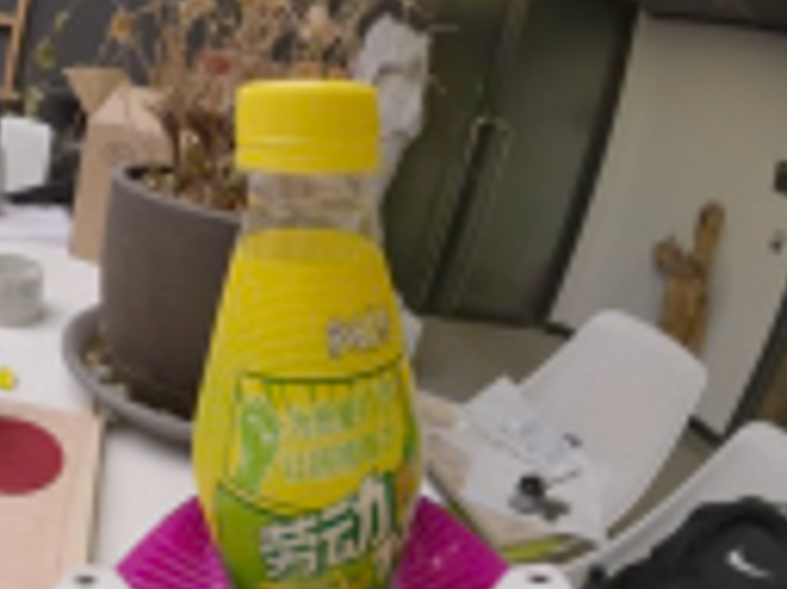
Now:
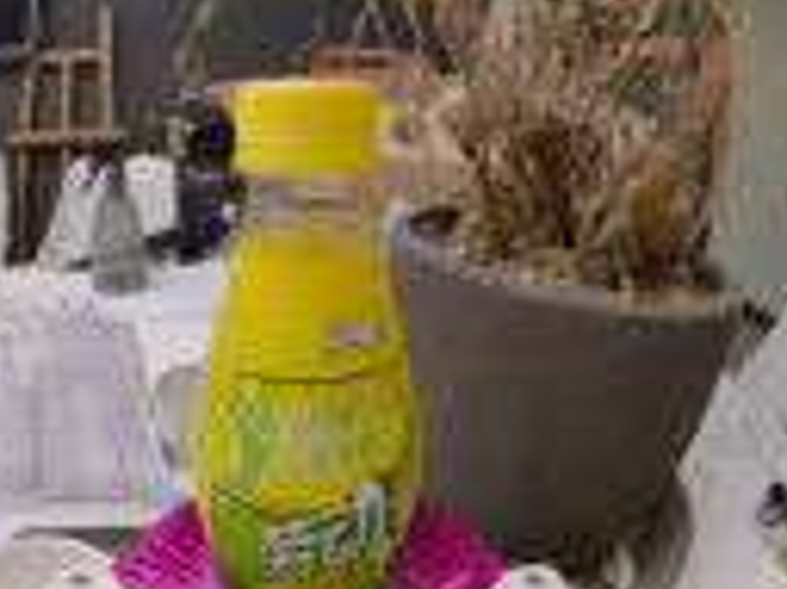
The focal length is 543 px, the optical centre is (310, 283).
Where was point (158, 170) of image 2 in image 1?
[35, 133]
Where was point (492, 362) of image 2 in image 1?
[137, 237]
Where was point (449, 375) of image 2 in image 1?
[120, 246]
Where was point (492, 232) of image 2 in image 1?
[184, 179]
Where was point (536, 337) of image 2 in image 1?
[156, 222]
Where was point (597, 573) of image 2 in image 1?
hidden
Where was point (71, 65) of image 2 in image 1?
out of view
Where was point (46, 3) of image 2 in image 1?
out of view
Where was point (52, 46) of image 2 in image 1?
out of view
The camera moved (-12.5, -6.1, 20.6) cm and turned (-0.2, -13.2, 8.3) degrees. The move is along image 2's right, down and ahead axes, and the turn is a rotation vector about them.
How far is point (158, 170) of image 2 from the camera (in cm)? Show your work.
Same point in image 1: (35, 133)
Lens distortion: too large to triangulate
Estimated depth ~ 154.0 cm
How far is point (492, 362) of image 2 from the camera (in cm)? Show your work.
Same point in image 1: (137, 237)
Lens distortion: too large to triangulate
Estimated depth ~ 23.2 cm
